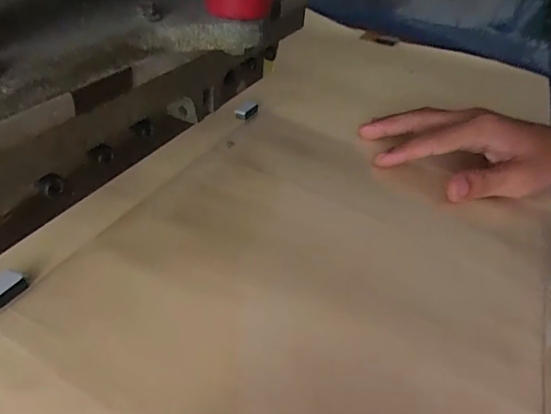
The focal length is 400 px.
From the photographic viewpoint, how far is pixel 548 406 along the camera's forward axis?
0.646 feet

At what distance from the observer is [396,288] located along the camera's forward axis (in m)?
0.24

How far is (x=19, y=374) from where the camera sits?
0.17 metres

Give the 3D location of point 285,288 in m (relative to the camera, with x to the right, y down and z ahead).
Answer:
(0.006, 0.048, 0.232)

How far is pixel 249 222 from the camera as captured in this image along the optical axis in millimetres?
273

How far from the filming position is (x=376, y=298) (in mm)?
236

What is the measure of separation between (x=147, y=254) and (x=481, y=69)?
51.8 cm

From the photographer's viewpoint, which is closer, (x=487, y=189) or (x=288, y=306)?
(x=288, y=306)

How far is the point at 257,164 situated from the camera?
1.056 feet

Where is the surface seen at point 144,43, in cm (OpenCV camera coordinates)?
(-5.6, -6.9, 17.1)

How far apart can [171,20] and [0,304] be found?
162 mm

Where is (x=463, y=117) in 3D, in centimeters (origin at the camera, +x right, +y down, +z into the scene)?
(15.7, -7.4, 34.8)

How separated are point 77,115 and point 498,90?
57.5cm

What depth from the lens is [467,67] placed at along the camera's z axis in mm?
554

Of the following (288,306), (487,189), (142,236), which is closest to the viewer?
(288,306)

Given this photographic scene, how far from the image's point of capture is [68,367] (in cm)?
17.6

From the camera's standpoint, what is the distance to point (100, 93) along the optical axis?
155 millimetres

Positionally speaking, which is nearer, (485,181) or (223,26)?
(223,26)

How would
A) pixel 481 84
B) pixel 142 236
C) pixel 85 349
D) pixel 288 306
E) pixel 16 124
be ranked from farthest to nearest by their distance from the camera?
pixel 481 84 → pixel 142 236 → pixel 288 306 → pixel 85 349 → pixel 16 124

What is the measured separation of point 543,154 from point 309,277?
0.22 metres

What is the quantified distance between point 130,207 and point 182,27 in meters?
0.13

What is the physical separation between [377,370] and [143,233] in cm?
15.8
